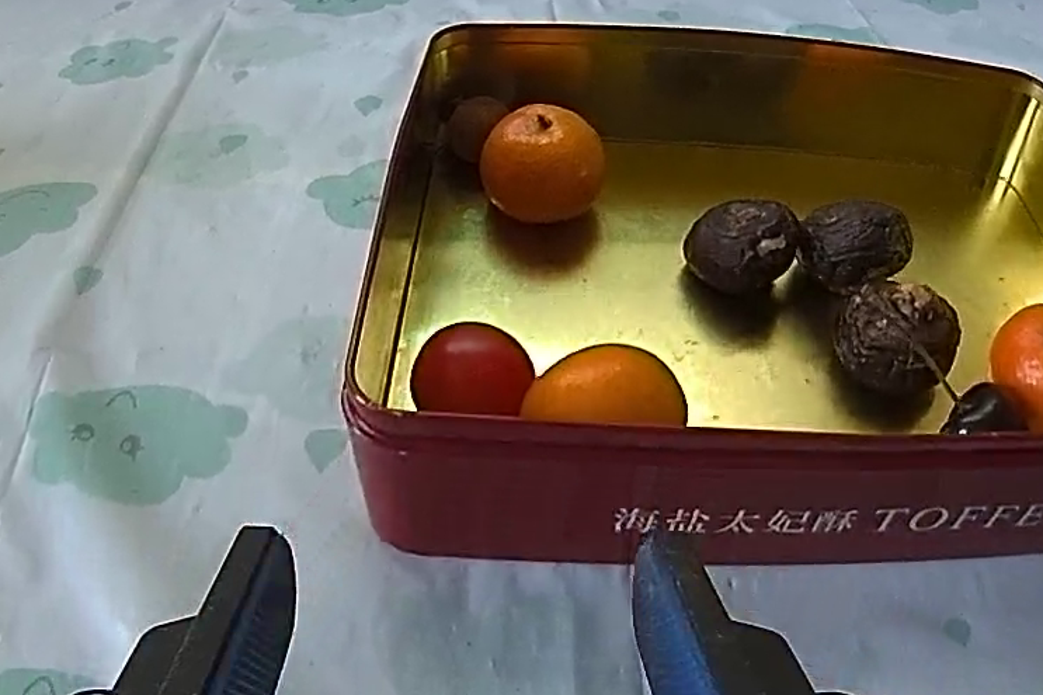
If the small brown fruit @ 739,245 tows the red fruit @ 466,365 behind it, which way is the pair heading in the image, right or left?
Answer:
right
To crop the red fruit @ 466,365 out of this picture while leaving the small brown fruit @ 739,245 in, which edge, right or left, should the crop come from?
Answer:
left
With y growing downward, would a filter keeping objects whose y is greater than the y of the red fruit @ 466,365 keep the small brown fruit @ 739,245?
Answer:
no
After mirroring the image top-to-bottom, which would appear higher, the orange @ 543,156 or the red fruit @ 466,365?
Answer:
the red fruit
